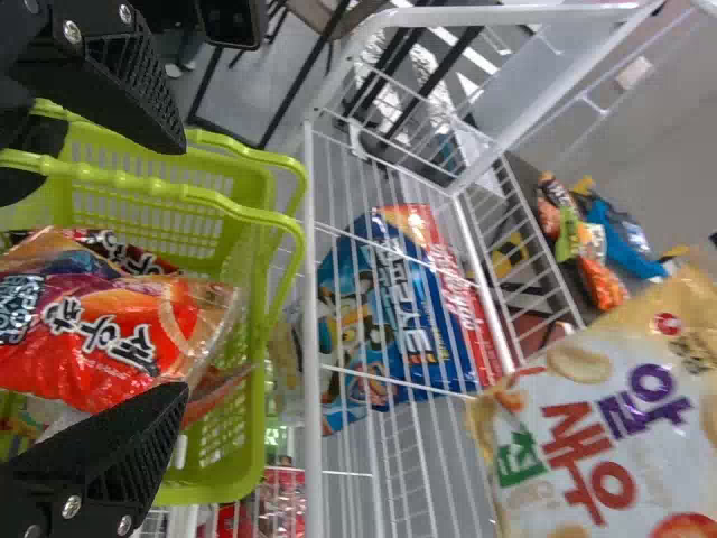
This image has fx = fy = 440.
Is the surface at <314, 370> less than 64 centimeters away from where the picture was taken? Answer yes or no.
Yes.
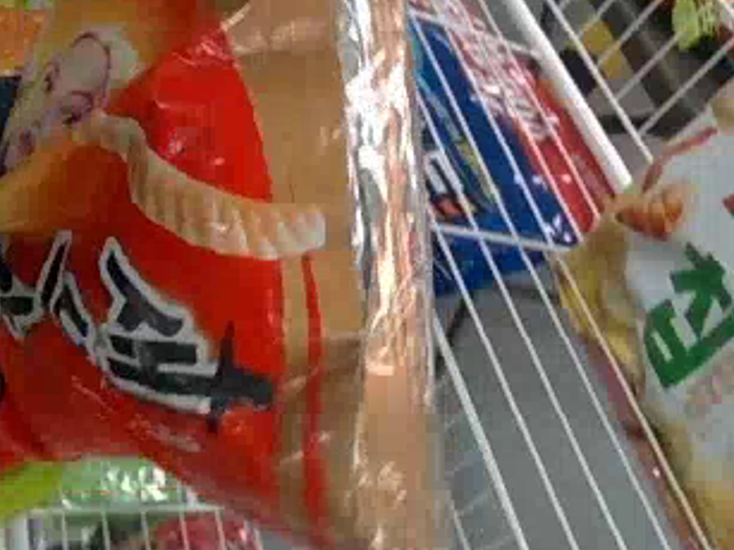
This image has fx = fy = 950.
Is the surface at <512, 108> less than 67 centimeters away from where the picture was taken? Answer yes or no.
Yes.
